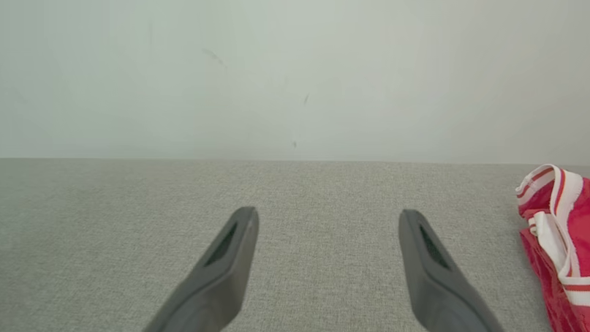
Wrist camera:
Q: The spot at pixel (x=68, y=117) or the spot at pixel (x=363, y=42), which one's closer?
a: the spot at pixel (x=363, y=42)
b: the spot at pixel (x=68, y=117)
A: a
Q: What depth would a depth sensor at the camera report for the spot at pixel (x=296, y=28)?
a: 62.9 centimeters
b: 96.5 centimeters
A: a
Q: What is the distance between the camera and the spot at pixel (x=372, y=223)?
a: 20.7 centimeters
b: 31.2 centimeters
A: b
Q: Guess how far the spot at pixel (x=96, y=234) is from the lens.
a: 131.4 centimeters
b: 52.5 centimeters
c: 83.1 centimeters
d: 33.2 centimeters
A: d
Q: How far is the spot at pixel (x=296, y=28) to the spot at pixel (x=281, y=71)?
a: 7.7 centimeters
b: 11.0 centimeters
A: a
Q: Please determine how far apart the spot at pixel (x=372, y=223) and the spot at pixel (x=96, y=234) are.
a: 44.9 centimeters
b: 82.3 centimeters
c: 150.9 centimeters
d: 24.5 centimeters
A: d
